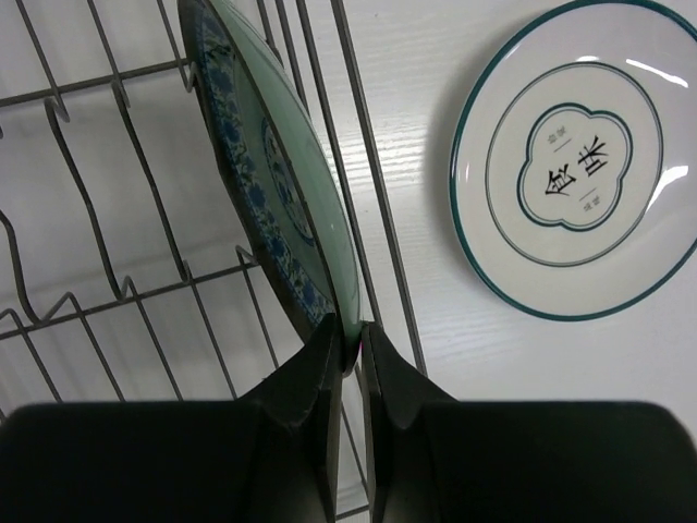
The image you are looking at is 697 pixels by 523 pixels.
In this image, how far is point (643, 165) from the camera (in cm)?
29.7

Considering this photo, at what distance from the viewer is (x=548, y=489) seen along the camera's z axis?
30mm

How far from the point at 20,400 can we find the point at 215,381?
4.48 inches

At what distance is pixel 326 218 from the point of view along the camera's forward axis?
0.12 m

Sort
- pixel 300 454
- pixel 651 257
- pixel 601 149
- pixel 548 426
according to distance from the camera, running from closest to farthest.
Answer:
pixel 548 426
pixel 300 454
pixel 601 149
pixel 651 257

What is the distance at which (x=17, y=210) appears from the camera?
23.2cm

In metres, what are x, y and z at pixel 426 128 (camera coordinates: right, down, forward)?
(0.043, -0.085, 0.263)

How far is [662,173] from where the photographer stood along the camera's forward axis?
0.30 m

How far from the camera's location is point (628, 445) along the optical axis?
32 millimetres

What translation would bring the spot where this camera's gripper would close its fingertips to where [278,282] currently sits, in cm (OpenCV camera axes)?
(-3.3, -1.4, 4.5)

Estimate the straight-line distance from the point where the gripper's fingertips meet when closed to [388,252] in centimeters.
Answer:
13.3

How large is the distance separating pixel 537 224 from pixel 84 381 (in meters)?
0.31

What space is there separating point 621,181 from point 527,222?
0.07 metres

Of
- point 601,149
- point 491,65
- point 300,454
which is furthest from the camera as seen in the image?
point 601,149

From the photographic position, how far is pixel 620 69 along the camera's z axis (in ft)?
0.91

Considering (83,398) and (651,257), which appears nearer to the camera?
(83,398)

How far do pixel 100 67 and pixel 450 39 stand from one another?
0.642 ft

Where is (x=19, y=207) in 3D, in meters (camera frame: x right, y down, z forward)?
(-0.185, -0.032, 0.232)

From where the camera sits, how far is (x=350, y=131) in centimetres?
25.5

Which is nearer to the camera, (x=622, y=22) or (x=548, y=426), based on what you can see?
(x=548, y=426)

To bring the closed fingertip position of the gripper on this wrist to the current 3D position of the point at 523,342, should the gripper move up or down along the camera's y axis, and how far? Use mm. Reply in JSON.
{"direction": "down", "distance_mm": 34}

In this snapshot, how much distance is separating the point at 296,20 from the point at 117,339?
0.21 m

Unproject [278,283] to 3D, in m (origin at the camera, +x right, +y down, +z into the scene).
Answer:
(-0.035, 0.008, 0.195)

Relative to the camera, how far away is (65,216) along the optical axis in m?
0.24

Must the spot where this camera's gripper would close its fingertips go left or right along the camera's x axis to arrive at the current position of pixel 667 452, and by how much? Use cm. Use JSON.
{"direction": "right", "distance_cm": 2.6}

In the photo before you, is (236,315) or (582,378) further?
(582,378)

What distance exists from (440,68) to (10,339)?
0.983ft
